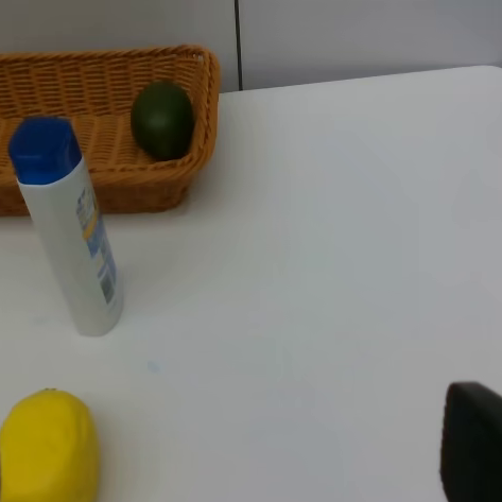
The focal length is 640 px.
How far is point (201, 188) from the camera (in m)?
0.573
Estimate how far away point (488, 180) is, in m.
0.540
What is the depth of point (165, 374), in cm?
44.5
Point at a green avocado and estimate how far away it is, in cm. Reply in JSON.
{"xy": [163, 119], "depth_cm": 55.8}
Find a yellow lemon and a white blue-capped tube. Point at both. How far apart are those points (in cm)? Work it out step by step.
Yellow lemon: pixel (48, 451), depth ≈ 35.6 cm
White blue-capped tube: pixel (76, 239), depth ≈ 39.9 cm
Offset in the image plane ≈ 11.9 cm
Depth offset = 39.9 − 35.6 = 4.3 cm
Total distance = √(offset in the image plane² + depth offset²) = √(11.9² + 4.3²) = 12.7 cm
